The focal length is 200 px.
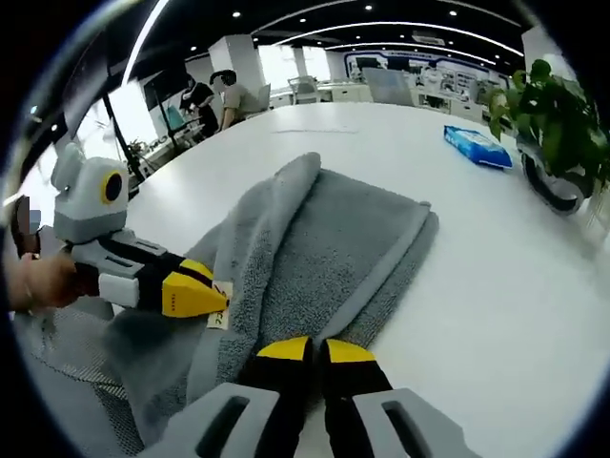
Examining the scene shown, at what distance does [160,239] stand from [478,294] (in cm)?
37.7

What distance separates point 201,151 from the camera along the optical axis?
0.58 m

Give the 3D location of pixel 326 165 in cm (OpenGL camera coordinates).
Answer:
(2.1, 11.7, -29.7)

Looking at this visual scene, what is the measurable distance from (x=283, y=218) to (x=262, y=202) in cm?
3.4

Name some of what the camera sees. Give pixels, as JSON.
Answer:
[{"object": "white table", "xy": [534, 315]}]

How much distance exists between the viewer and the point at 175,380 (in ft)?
0.31

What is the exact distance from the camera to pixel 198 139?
1.65 metres

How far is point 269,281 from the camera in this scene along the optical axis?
142 mm

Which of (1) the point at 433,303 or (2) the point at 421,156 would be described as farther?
(2) the point at 421,156

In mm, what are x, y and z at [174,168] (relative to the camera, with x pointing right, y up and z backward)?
(-454, 238, -514)

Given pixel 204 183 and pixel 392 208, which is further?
pixel 204 183

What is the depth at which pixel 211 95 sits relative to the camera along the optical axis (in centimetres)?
156.0

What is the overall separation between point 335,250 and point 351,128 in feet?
1.39

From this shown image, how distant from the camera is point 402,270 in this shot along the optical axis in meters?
0.14

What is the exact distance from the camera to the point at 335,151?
1.118 ft

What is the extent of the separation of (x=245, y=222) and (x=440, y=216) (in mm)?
200

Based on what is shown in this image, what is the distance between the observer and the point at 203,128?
1681 millimetres

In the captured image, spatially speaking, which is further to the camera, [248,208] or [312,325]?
[248,208]
